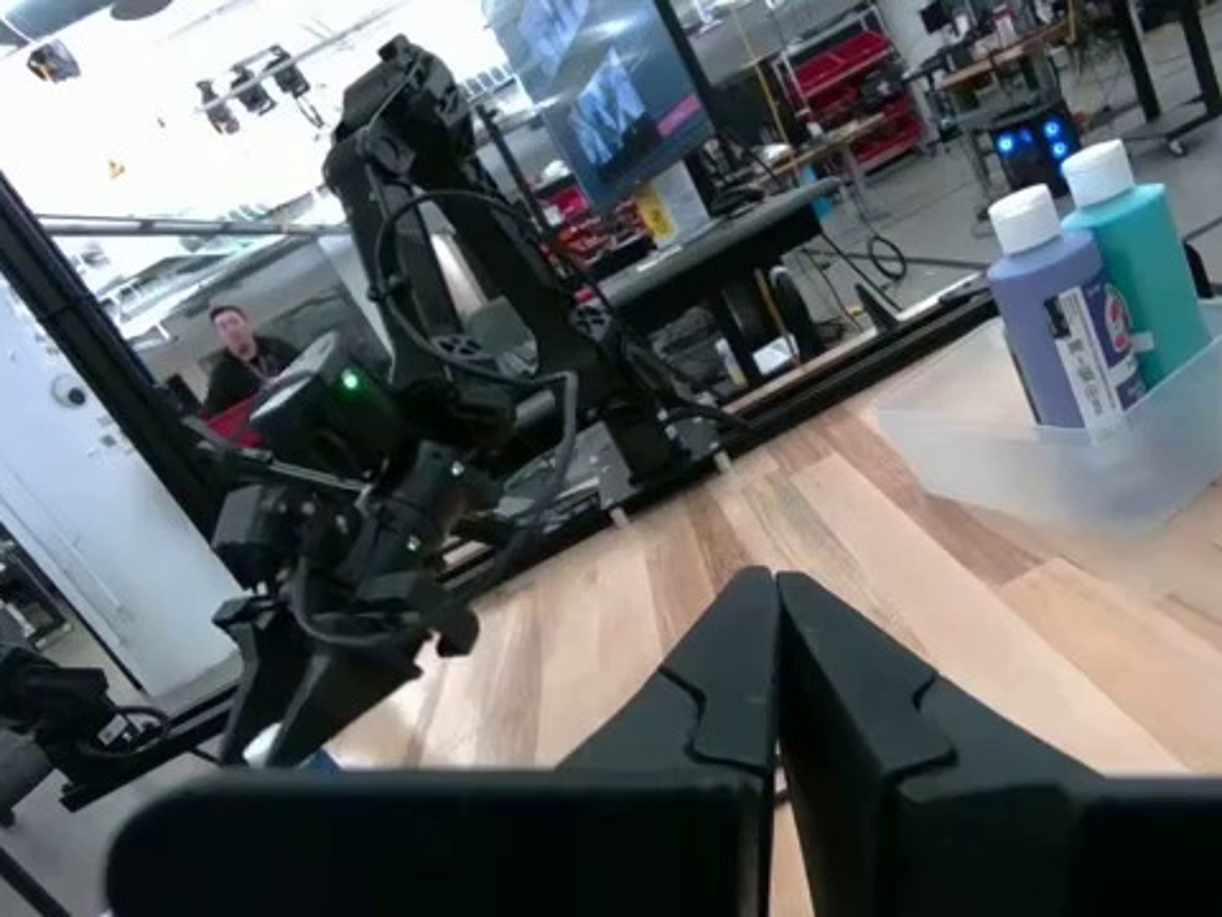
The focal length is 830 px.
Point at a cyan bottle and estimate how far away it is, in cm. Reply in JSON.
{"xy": [1123, 212], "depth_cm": 37.7}
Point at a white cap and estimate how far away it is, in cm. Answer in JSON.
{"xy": [1022, 215], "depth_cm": 36.8}
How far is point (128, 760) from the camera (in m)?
0.772
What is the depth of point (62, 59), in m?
3.453
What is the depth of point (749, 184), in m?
1.397
